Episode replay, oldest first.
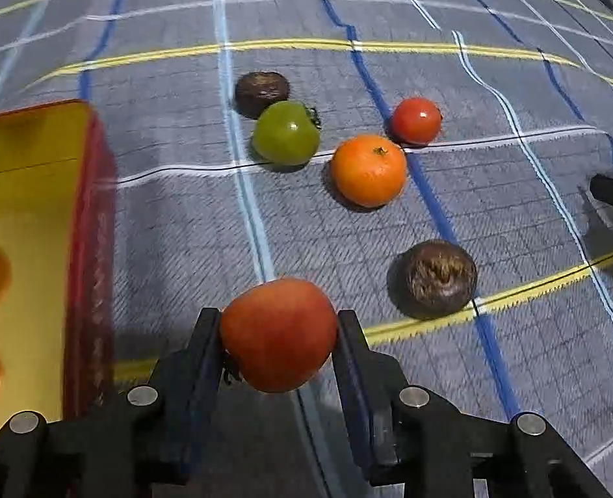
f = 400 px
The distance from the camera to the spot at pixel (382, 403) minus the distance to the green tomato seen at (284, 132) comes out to -0.126 meters.
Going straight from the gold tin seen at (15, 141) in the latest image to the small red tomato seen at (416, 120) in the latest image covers 0.246 meters.
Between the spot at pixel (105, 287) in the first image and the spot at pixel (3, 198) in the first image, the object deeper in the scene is the spot at pixel (3, 198) in the first image.
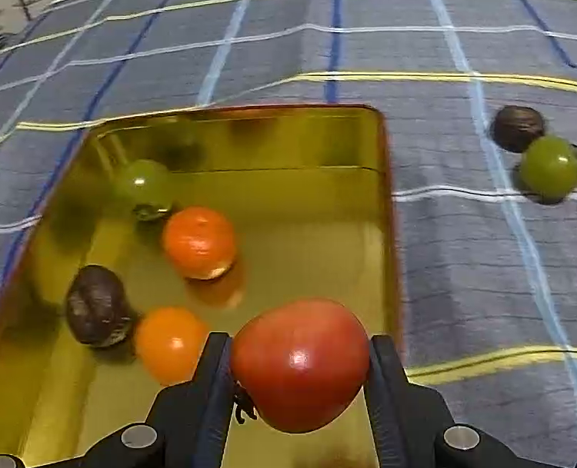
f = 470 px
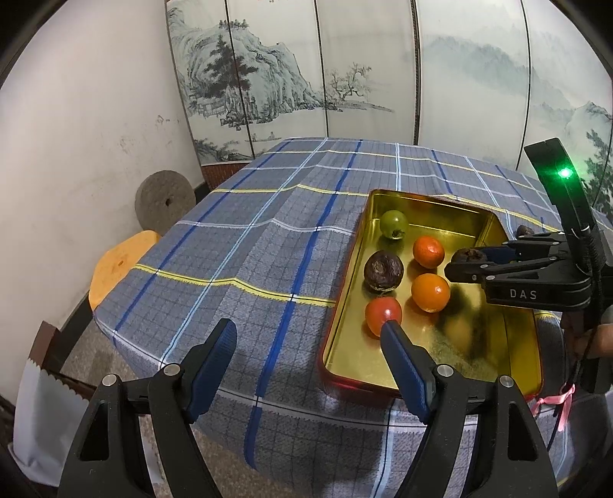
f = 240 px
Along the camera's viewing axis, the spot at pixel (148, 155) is 1.173 meters out.
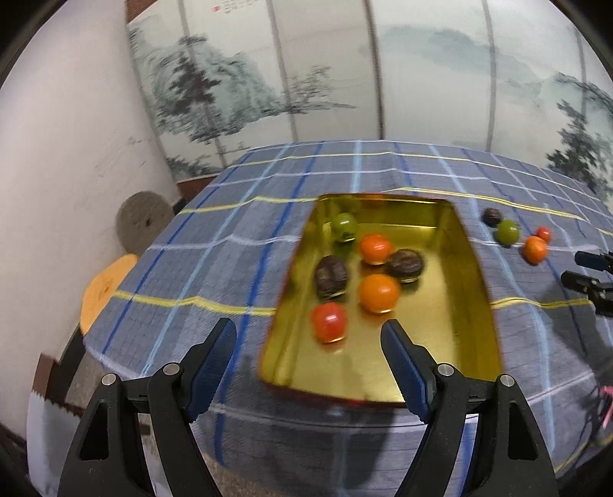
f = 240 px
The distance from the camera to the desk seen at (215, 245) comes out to 0.330 meters.
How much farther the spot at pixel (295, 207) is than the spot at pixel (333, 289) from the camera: 0.148 meters.
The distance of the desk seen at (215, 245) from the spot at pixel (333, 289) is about 0.199 meters.
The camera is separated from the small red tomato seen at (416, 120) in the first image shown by 0.228 meters.
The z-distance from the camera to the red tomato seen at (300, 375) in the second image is 0.099 meters.
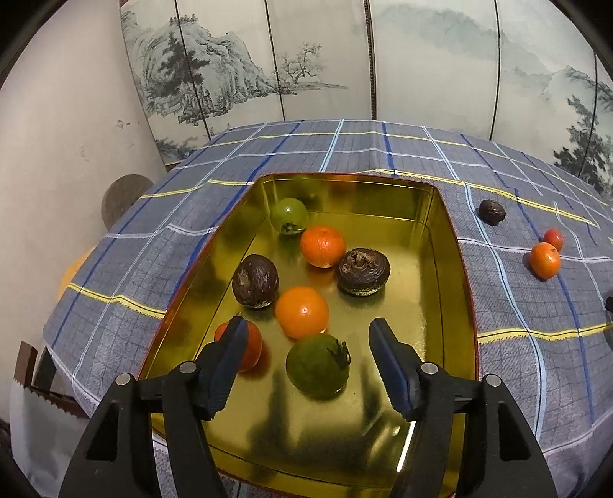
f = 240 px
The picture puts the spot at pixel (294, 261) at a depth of 0.210 meters.
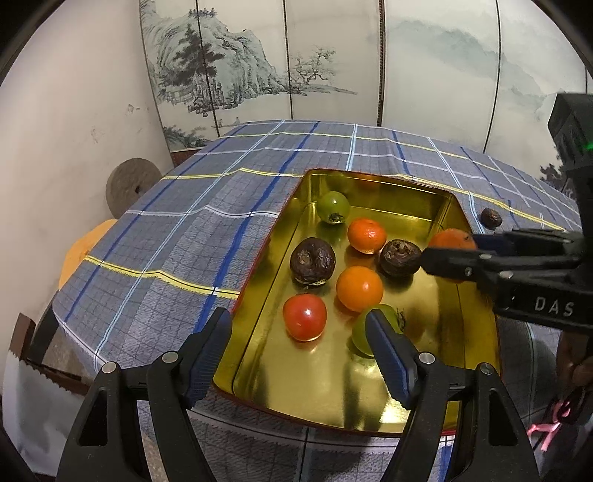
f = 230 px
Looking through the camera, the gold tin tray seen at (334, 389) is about 0.137 meters away.
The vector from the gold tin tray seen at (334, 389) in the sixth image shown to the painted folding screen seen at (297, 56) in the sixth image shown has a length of 1.215 meters.
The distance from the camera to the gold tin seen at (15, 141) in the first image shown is 0.186 meters.
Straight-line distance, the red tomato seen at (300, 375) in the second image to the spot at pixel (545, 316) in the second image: 0.163 meters.
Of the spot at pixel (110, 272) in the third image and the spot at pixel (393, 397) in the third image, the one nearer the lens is the spot at pixel (393, 397) in the third image.
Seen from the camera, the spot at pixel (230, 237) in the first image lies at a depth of 0.201 meters.
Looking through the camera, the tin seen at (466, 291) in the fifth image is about 0.116 meters away.
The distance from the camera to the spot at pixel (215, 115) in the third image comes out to 1.226 meters.
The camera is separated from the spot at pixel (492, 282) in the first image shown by 0.203 meters.
